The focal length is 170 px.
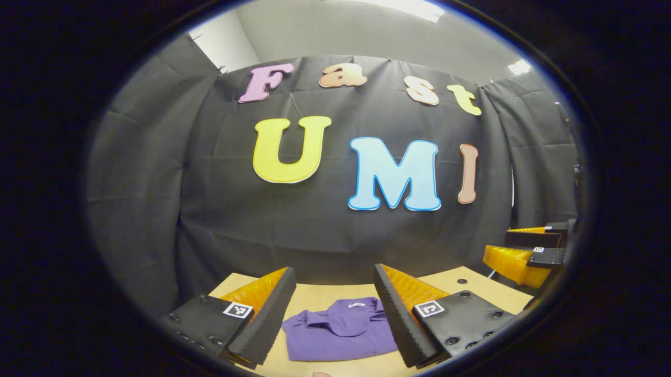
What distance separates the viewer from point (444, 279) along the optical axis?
57.2cm

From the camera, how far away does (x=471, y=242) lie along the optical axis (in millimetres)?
638

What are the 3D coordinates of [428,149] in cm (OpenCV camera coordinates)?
(39.0, -20.5, 60.7)

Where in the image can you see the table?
[461, 285]

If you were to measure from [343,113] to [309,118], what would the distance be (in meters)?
0.164

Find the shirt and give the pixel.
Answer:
(339, 335)

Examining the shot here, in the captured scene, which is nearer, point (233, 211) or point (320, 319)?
point (320, 319)

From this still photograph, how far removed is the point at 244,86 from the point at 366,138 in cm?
91.4

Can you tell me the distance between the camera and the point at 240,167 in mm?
687

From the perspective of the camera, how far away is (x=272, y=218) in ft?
2.154

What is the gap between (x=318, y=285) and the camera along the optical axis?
611 mm

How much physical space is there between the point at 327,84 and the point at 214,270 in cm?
135.8

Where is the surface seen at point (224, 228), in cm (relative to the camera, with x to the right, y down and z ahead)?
(-53.3, 19.6, 66.6)

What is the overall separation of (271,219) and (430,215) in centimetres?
65.9

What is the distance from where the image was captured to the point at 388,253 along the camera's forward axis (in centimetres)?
60.9

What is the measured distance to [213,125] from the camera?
0.735 meters

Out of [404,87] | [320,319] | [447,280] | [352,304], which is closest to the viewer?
[320,319]

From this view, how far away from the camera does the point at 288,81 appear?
759 mm

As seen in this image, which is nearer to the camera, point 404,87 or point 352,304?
point 352,304
